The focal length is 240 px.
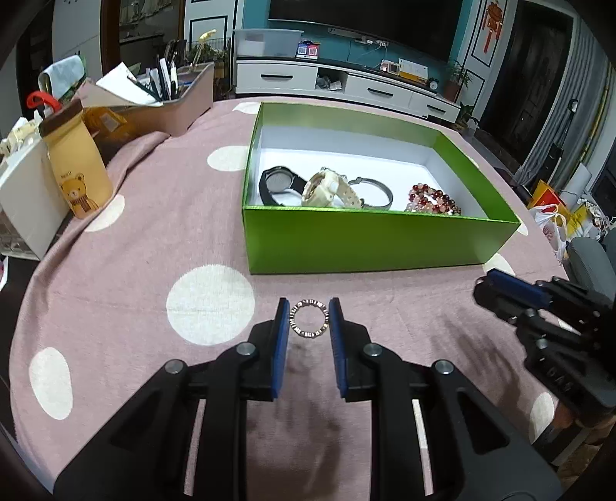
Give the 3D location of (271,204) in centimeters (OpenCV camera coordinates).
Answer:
(-3.3, -3.6, 21.0)

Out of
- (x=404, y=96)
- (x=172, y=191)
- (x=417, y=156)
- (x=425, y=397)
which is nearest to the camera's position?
(x=425, y=397)

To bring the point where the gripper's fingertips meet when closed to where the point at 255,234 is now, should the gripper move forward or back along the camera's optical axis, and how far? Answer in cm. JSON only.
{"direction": "forward", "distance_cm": 1.9}

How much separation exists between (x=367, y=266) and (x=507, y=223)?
15.3 cm

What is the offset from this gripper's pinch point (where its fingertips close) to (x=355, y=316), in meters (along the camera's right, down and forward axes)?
(0.037, 0.021, 0.046)

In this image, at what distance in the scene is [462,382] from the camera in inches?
2.15

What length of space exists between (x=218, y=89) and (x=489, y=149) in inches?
112.84

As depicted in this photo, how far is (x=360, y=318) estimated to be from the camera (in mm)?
175

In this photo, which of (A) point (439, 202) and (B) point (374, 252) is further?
(A) point (439, 202)

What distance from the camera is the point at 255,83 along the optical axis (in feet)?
4.676

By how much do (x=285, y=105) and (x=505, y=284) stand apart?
298 mm

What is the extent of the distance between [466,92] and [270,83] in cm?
206.9

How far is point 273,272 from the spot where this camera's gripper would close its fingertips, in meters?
0.063

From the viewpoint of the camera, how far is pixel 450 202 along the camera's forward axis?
28.3 cm

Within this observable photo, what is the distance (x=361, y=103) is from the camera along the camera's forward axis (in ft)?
5.458

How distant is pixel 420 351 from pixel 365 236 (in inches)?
4.14

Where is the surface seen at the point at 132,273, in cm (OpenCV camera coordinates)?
(-15.6, 2.6, 16.7)

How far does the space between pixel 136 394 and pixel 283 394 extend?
106mm

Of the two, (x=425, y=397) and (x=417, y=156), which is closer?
(x=425, y=397)

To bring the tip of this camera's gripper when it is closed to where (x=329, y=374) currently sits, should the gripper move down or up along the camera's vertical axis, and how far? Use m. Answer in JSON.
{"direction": "down", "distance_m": 0.055}

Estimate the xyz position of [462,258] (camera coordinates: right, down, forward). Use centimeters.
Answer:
(16.2, 1.5, 21.0)

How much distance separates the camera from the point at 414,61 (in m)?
1.542

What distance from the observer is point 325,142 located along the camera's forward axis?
30.8 centimetres

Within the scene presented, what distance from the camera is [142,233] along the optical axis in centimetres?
19.5

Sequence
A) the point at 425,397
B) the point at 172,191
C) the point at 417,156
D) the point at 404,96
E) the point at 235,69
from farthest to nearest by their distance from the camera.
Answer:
the point at 404,96
the point at 235,69
the point at 417,156
the point at 172,191
the point at 425,397

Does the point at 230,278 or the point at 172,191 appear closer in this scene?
the point at 230,278

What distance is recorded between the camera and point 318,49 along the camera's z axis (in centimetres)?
148.1
